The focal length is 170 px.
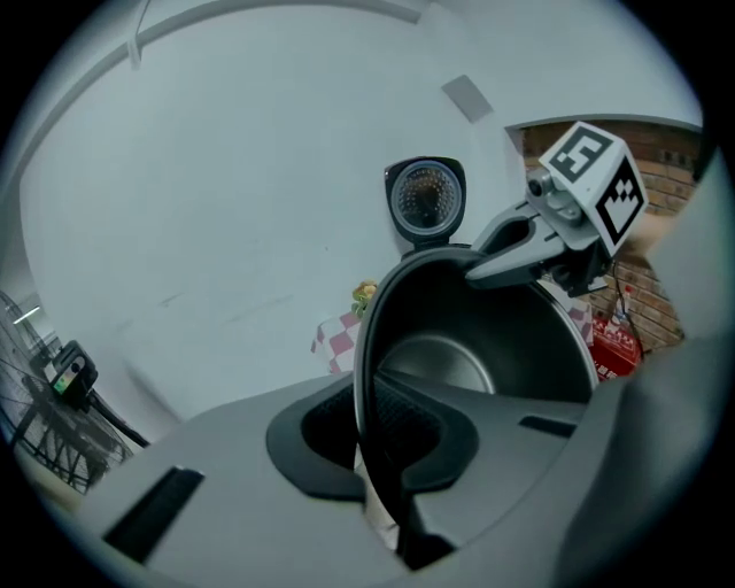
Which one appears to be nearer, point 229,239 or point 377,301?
point 377,301

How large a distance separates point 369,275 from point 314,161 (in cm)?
41.3

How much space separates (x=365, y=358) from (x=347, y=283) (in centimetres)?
51.4

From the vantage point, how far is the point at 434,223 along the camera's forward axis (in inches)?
20.90

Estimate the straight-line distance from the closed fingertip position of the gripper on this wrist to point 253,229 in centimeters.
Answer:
51.1

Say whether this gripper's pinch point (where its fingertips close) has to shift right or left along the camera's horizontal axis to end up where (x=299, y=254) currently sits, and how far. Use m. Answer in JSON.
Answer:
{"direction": "left", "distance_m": 0.213}

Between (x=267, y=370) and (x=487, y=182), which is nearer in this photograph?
(x=267, y=370)

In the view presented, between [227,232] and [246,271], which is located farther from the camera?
[246,271]

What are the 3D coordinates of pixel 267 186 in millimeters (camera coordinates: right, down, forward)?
(-278, -292, 404)

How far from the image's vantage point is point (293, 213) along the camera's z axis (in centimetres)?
46.0

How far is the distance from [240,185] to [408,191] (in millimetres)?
485

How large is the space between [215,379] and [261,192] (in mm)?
686

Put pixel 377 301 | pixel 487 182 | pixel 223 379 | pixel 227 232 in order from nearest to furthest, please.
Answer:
pixel 377 301 < pixel 227 232 < pixel 223 379 < pixel 487 182

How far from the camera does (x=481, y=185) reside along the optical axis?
2.317 ft

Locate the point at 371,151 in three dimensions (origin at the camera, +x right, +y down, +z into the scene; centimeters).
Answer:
(1.8, -46.2, 48.2)

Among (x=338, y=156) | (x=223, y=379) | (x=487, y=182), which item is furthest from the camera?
(x=487, y=182)

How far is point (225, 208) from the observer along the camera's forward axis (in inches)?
14.74

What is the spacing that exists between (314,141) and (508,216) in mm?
540

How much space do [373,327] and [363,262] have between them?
0.513m

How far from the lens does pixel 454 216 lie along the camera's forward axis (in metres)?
0.511

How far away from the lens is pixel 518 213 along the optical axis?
14.0 cm

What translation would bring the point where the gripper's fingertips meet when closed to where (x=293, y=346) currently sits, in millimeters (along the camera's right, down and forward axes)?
(-274, 152, 480)

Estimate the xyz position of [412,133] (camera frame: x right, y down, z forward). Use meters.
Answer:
(0.176, -0.593, 0.509)

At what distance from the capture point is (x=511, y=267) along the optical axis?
0.126 m

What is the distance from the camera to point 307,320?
1.912 feet

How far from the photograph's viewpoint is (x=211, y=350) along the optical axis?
0.465 metres

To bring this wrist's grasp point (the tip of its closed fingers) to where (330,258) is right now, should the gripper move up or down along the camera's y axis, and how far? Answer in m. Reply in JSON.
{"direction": "up", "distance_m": 0.156}
